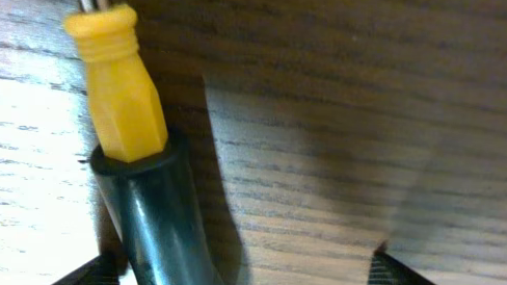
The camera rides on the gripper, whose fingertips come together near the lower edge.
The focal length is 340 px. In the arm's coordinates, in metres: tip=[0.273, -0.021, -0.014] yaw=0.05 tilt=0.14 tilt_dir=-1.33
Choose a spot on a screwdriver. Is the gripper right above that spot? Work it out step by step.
Screwdriver: at (138, 159)
Going straight down, the gripper lands at: (240, 281)
Gap right in the image ≈ -0.018 m
Gap up in the image ≈ 0.049 m
Image right, in the arm's axes = (cos(yaw), sin(yaw)) = (cos(0.05), sin(0.05)) = (0.999, 0.050)
Image up, in the arm's axes = (-sin(yaw), cos(yaw)) = (-0.050, 0.999)
Move = gap right × image right + gap up × image up = -0.018 × (0.999, 0.050) + 0.049 × (-0.050, 0.999) = (-0.020, 0.048) m
New position = tip + move = (0.273, -0.021) + (-0.020, 0.048) = (0.253, 0.027) m
Distance to move = √((-0.020)² + 0.048²) = 0.052 m
Lined up (within 0.02 m)? 0.052 ≥ 0.02, so no
